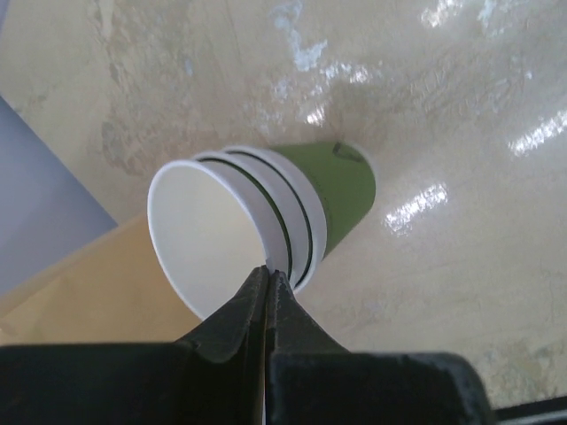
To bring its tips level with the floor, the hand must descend 20.2 centimeters.
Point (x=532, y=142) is 0.0 centimeters above the floor.
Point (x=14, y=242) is 9.7 centimeters above the floor.
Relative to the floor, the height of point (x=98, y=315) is 21.4 centimeters.
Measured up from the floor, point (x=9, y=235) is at 9.5 centimeters.
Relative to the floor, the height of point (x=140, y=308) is 19.2 centimeters.
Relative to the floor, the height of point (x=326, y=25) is 0.0 centimeters.
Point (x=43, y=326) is 23.7 centimeters above the floor.
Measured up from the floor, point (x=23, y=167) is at 2.6 centimeters.
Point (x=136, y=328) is 20.2 centimeters above the floor.
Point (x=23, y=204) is 5.9 centimeters above the floor.
